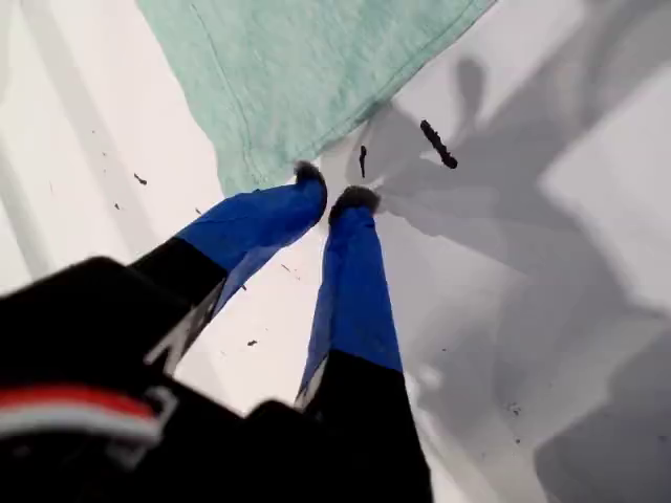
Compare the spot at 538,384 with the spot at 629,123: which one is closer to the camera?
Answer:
It looks like the spot at 629,123 is nearer.
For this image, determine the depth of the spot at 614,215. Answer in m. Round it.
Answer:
It's about 0.14 m away.
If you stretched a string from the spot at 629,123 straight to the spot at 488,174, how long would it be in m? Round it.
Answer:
About 0.04 m, straight-line.
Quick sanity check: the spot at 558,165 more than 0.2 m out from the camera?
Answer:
Nope
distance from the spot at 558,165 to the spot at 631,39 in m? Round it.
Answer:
0.03 m or so.
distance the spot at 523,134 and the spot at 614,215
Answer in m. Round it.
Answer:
About 0.03 m, straight-line.
